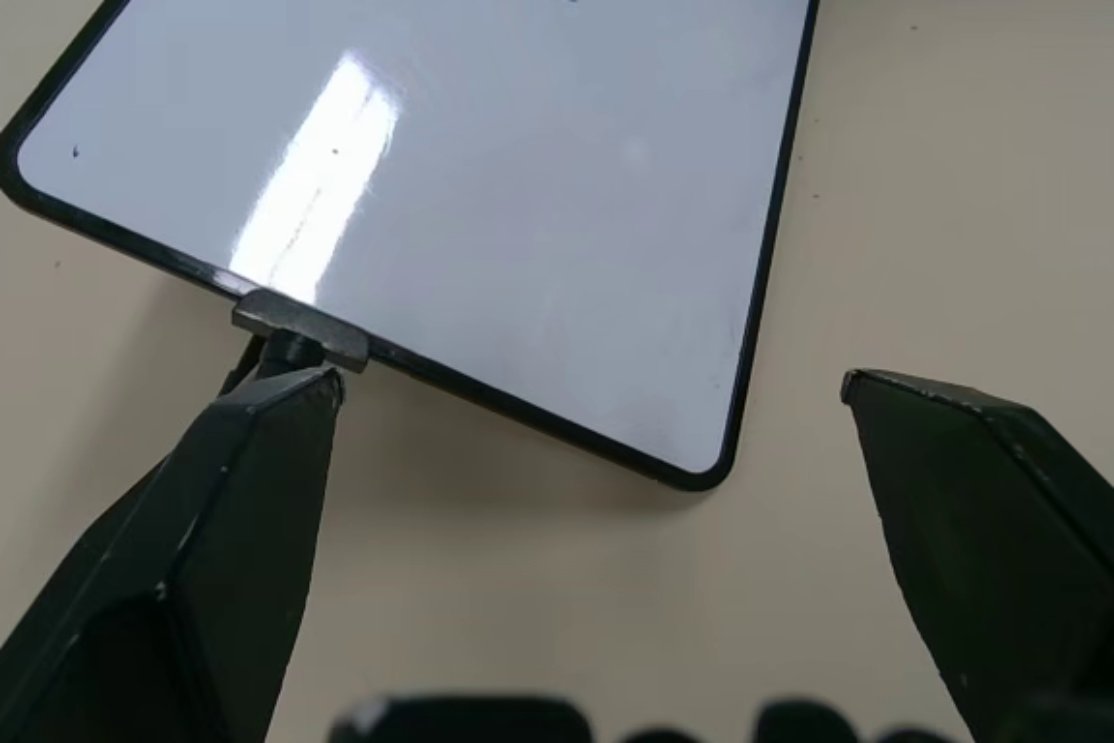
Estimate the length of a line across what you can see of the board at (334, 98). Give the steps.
True size ≈ 17.6 cm
Edges: (68, 50), (782, 181)
Size in pixels = √((782 − 68)² + (181 − 50)²) = 726 px
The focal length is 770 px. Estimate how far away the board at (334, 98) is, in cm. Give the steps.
Depth = focal length × true size / size in pixels = 770 × 17.6 / 726 = 18.7 cm
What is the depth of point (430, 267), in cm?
16.3
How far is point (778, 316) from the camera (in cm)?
22.4
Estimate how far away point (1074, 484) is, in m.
0.066
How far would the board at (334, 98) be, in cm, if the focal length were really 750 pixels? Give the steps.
Depth = focal length × true size / size in pixels = 750 × 17.6 / 726 = 18.2 cm
